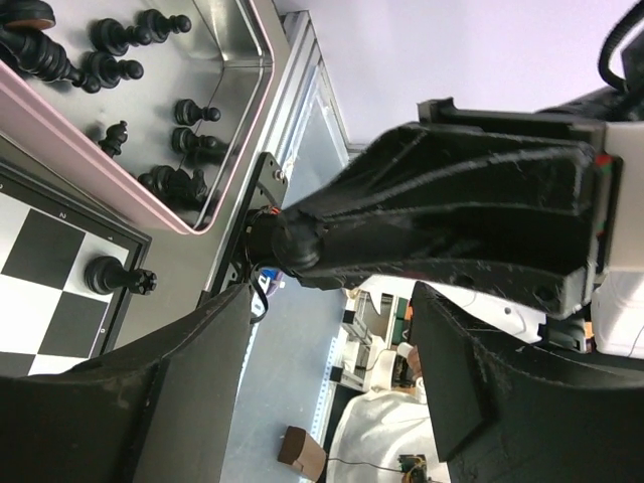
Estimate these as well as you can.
<question>Give me the signed offset of the black pawn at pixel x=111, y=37 from the camera along each of the axes x right, y down, z forward, in centimetres.</question>
<answer>(-13.1, -12.4, 23.6)</answer>
